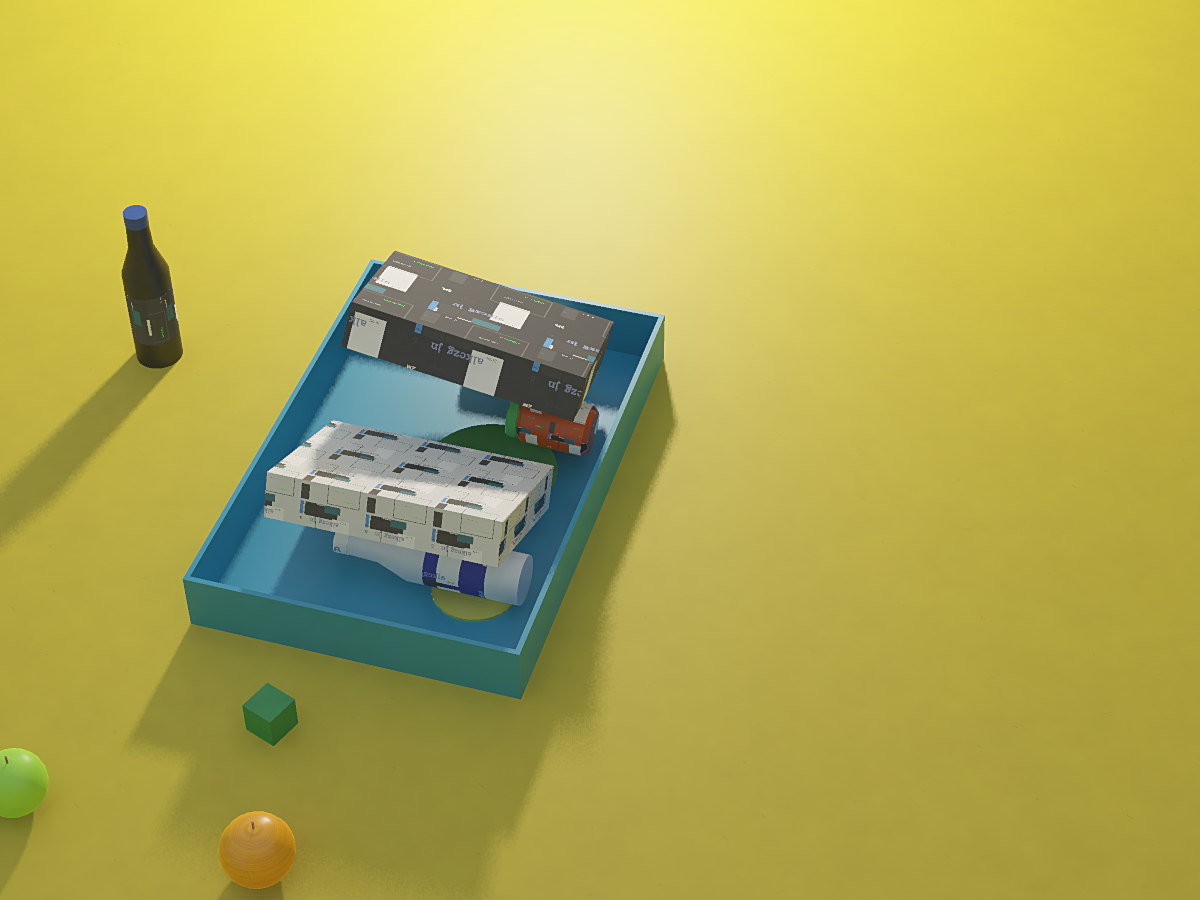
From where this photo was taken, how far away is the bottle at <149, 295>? 9.4 ft
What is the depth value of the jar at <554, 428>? 9.1 ft
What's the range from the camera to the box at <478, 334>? 8.9 ft
